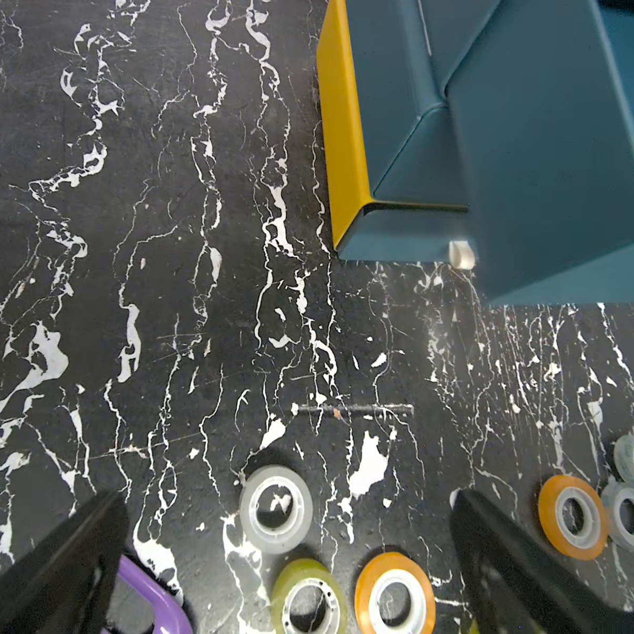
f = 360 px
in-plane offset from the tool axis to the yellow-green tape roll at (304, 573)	8 mm right and 145 mm down.
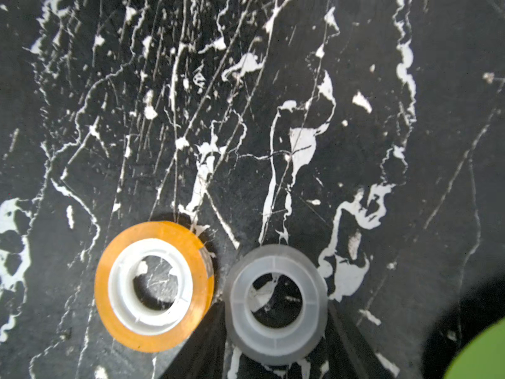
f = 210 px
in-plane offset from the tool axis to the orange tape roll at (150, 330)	58 mm left and 8 mm down.
